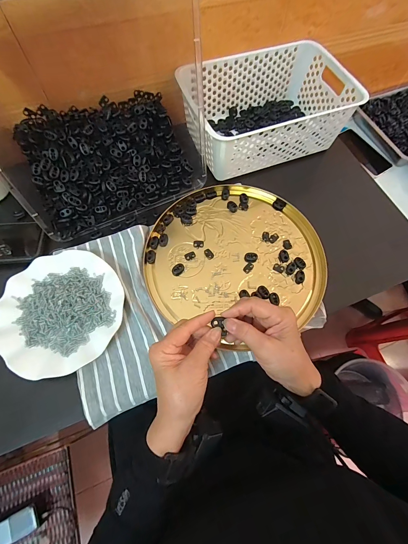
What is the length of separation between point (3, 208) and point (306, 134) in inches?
23.03

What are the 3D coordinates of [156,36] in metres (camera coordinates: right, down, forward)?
(-0.078, -0.390, 0.429)

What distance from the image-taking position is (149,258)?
0.440 metres

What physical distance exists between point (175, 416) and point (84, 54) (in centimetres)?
53.9

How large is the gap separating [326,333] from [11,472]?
3.874ft

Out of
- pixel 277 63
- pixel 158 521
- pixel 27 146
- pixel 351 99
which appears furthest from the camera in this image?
pixel 277 63

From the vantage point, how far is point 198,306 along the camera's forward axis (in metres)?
0.412

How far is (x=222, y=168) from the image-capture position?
0.483 meters

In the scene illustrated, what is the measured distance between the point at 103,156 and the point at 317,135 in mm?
400

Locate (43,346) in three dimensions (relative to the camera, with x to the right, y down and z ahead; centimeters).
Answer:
(-23.1, 10.8, 37.4)

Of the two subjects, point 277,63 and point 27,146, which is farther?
point 277,63

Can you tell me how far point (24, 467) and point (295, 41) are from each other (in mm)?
1182

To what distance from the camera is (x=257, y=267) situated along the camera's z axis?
0.439m

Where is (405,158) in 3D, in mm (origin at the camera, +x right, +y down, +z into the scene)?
(508, -285, 653)

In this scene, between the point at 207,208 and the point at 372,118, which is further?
the point at 372,118

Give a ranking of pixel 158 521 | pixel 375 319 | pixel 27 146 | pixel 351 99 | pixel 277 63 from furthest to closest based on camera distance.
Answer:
pixel 375 319
pixel 277 63
pixel 351 99
pixel 27 146
pixel 158 521

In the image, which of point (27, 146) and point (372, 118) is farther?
point (372, 118)

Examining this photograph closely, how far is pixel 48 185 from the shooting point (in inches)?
16.80

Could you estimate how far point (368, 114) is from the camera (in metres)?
0.714

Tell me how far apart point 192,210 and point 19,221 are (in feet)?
1.048

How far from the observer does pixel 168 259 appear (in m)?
0.441

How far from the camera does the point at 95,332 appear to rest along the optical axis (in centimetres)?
38.1

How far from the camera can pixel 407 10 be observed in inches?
39.35
